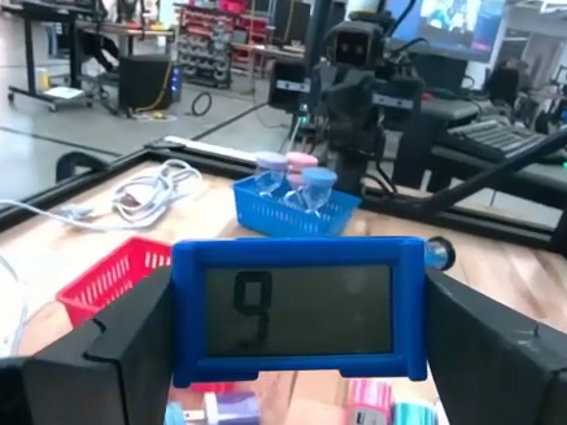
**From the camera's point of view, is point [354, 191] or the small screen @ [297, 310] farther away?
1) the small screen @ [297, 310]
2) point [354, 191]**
2

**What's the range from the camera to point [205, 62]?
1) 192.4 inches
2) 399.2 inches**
1

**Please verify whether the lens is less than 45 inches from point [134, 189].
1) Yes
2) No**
1

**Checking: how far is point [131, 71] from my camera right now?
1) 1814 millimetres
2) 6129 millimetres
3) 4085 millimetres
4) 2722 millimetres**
3

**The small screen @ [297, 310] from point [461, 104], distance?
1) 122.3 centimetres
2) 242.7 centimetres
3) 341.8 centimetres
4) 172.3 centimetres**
1

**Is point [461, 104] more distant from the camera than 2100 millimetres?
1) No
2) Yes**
1

